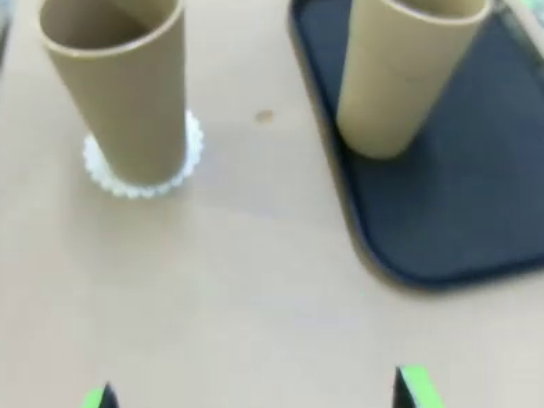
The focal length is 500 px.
Operator: Quick check: how far is the spot at pixel 503,140 from the coaster seen at 97,170? (Unit: cm) Just the number.
Robot: 35.5
Operator: Find the depth of the spot at pixel 82,227. (Unit: cm) Just the number.
Robot: 36.4
Operator: Looking at this photo, is the spot at pixel 159,372 or the coaster seen at 97,170 farther from where the picture was taken?
Robot: coaster seen at 97,170
Operator: Please tell me the depth of the spot at pixel 18,25 as seen from the camera. (Unit: cm) Just the number.
Robot: 46.7
Operator: How much distance separates the camera from the spot at pixel 503,140? (Unit: cm) Just the number.
Robot: 42.9
Operator: The spot at pixel 537,150: more than 71 centimetres from the lens or not?
Robot: no
Operator: Work out how far the spot at pixel 432,372 is from the spot at pixel 343,206. (Unit: cm) Just the number.
Robot: 14.1
